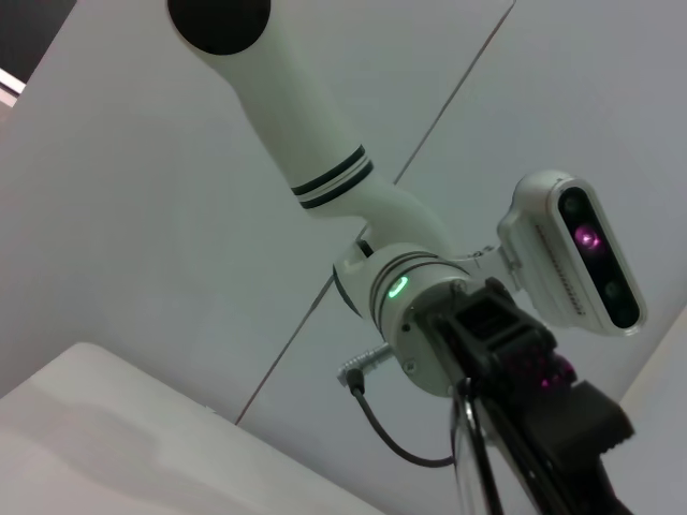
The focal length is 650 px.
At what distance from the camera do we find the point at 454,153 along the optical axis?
0.71m

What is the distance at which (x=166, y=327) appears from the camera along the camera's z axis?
2.364 ft

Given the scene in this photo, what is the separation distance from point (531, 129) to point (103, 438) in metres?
0.53

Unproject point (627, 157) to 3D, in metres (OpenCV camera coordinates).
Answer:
(0.308, -0.114, 0.731)

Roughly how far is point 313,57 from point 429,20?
12.9cm

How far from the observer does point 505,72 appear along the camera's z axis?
2.314ft

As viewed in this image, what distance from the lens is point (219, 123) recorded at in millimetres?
689

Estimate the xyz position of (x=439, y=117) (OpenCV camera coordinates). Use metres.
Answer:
(0.096, -0.154, 0.708)

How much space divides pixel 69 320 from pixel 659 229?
66.5cm

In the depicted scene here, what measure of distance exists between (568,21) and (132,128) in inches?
18.72

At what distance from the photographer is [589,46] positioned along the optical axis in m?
0.71

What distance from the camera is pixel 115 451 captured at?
534mm

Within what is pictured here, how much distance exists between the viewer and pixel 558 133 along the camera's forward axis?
721 mm

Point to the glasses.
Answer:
[473,461]

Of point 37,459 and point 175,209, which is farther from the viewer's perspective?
point 175,209

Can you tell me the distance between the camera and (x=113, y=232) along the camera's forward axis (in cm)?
70.0

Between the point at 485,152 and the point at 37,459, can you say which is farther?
the point at 485,152
